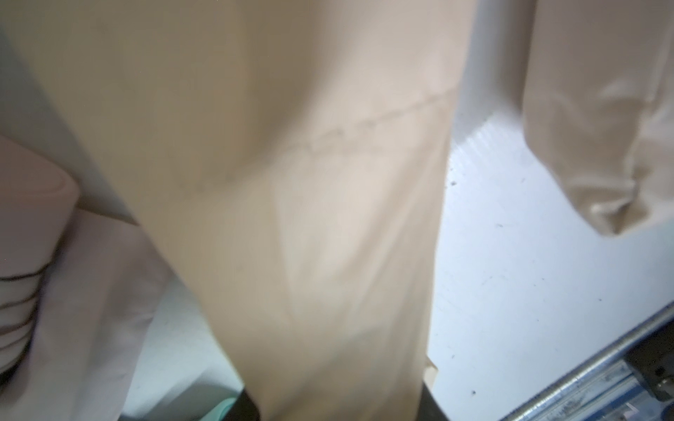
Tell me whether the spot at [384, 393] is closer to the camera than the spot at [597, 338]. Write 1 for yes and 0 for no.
1
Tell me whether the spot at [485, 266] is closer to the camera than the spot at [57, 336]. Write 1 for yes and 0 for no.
0
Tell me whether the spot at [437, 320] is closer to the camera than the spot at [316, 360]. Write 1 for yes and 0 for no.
0
